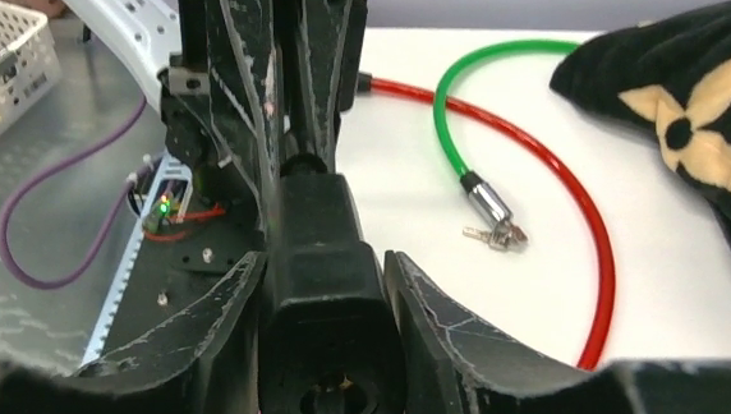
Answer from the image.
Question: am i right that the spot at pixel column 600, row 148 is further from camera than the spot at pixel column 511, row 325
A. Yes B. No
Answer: A.

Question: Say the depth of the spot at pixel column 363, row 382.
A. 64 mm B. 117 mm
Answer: B.

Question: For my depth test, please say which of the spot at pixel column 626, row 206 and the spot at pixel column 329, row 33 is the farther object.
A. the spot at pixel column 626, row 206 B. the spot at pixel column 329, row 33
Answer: A.

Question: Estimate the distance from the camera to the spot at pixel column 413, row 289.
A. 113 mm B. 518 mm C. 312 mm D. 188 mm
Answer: A.

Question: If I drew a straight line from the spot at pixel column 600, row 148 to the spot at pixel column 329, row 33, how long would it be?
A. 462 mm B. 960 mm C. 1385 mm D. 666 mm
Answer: A.

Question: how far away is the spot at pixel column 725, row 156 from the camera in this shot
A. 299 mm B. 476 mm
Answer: B.

